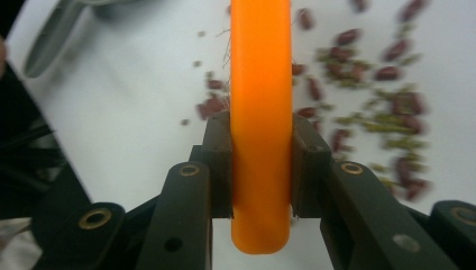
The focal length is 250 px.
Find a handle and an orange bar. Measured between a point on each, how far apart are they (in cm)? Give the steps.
Handle: pixel (53, 35), depth ≈ 25.7 cm
Orange bar: pixel (262, 120), depth ≈ 8.5 cm
Gap across the image ≈ 22.8 cm
Depth gap = 25.7 - 8.5 = 17.2 cm
Total distance = √(gap across the image² + depth gap²) = √(22.8² + 17.2²) = 28.6 cm
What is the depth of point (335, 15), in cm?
17.3
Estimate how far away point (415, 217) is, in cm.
6.5
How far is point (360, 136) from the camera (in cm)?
15.7
